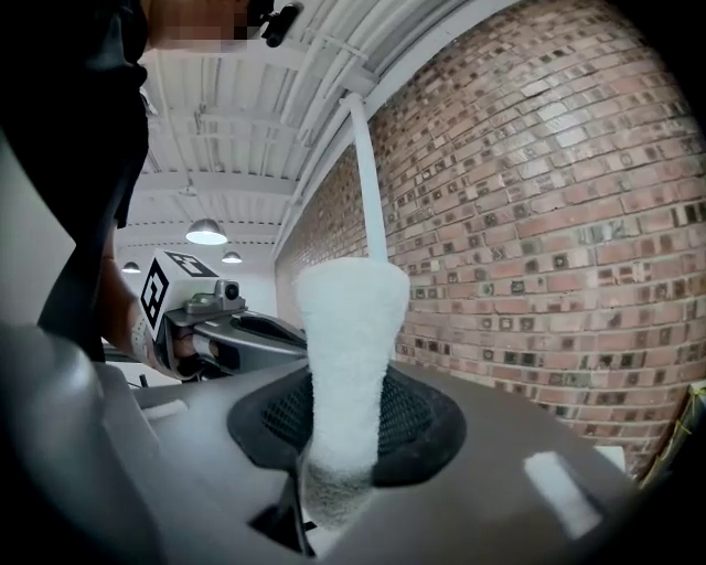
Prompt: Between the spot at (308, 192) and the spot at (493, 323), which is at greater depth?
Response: The spot at (308, 192)

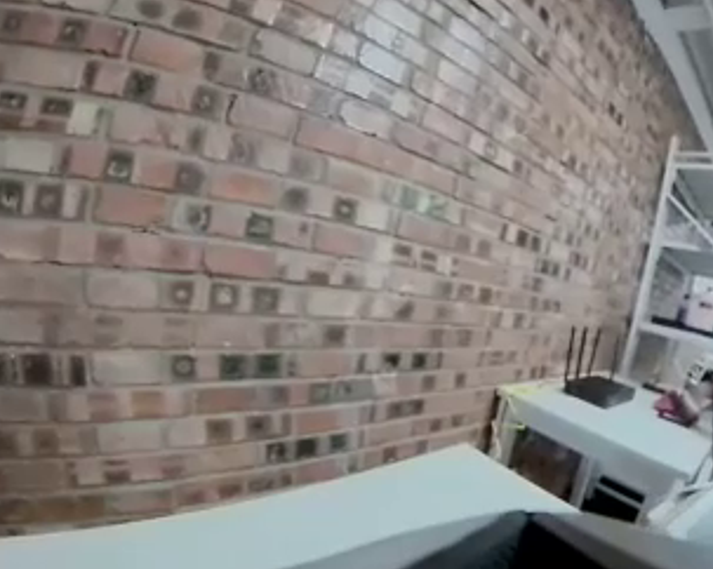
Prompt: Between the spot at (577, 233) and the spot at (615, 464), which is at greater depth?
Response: The spot at (577, 233)

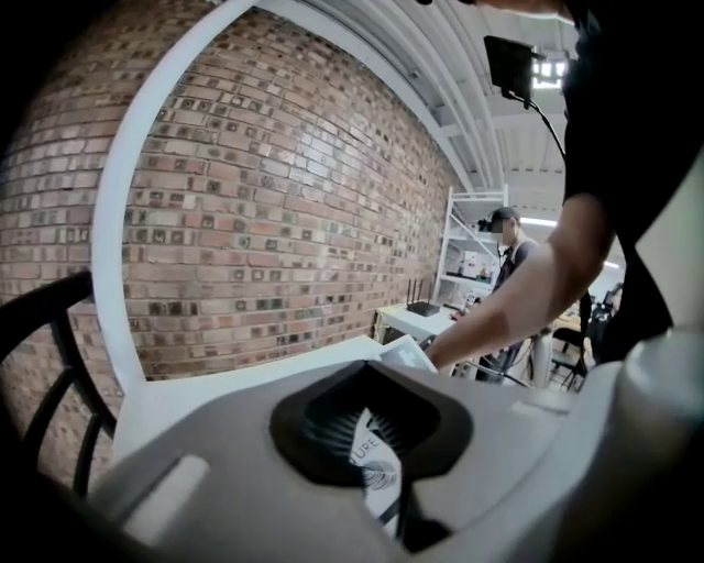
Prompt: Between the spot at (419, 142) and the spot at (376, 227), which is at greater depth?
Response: The spot at (419, 142)

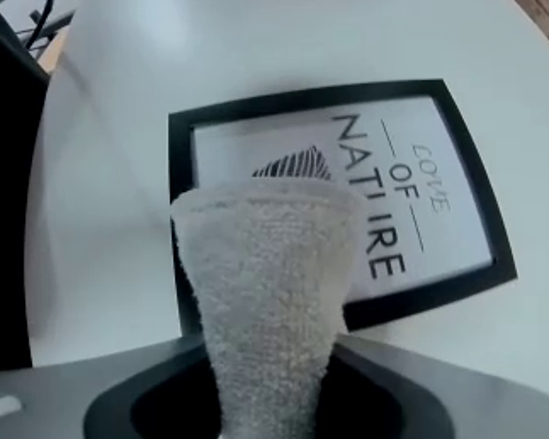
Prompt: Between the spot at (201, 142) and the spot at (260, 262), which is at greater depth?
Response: The spot at (201, 142)

